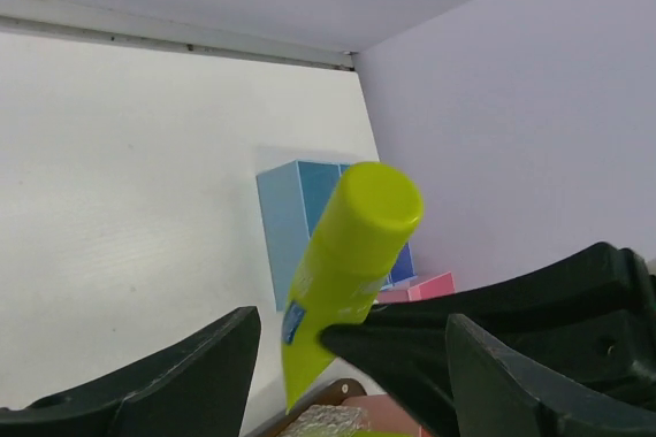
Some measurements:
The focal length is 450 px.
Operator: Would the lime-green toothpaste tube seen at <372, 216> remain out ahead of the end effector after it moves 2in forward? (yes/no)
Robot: No
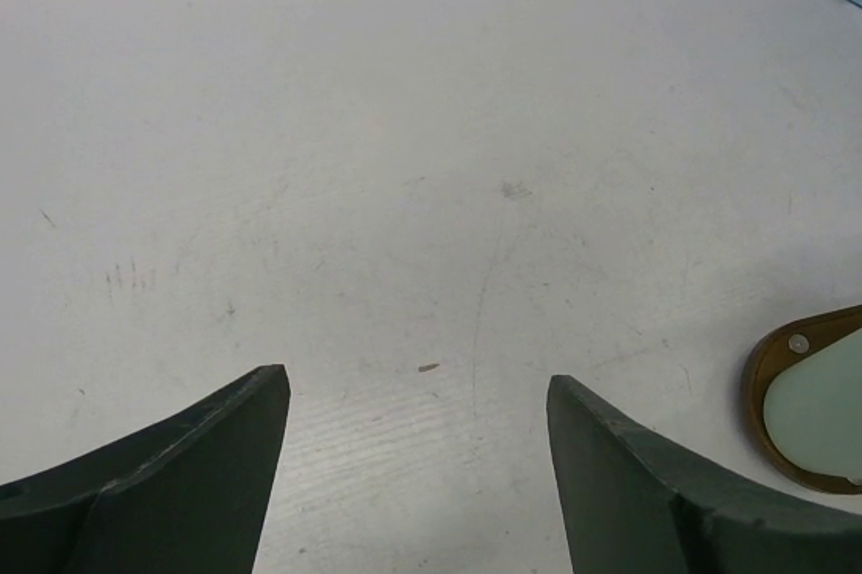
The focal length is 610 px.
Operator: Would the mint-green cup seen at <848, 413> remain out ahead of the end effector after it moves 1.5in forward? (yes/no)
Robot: Yes
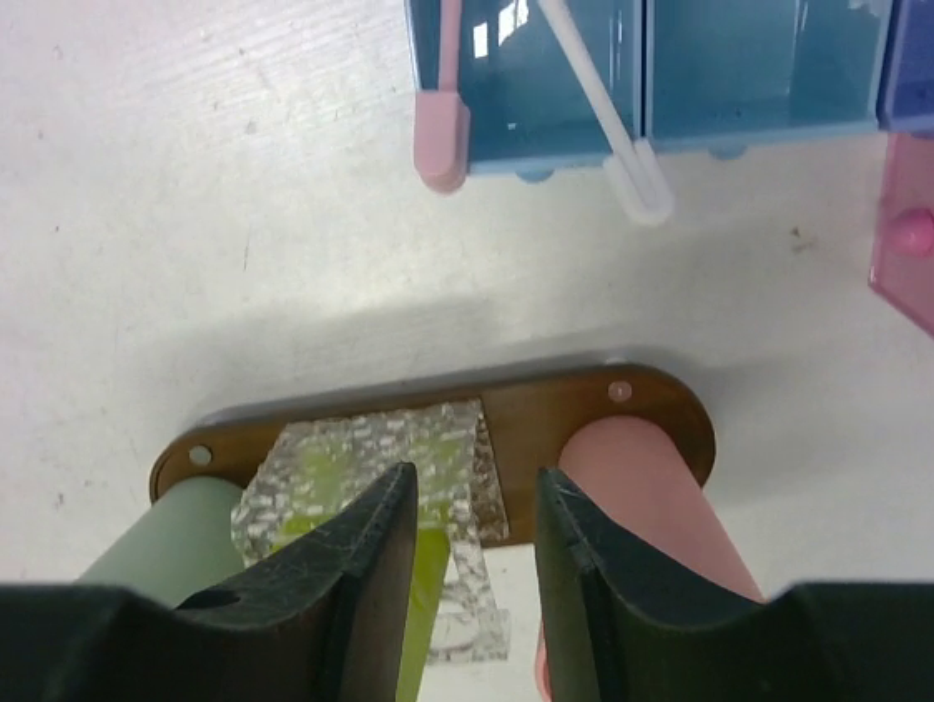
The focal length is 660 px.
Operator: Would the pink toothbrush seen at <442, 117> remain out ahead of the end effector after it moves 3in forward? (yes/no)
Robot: Yes
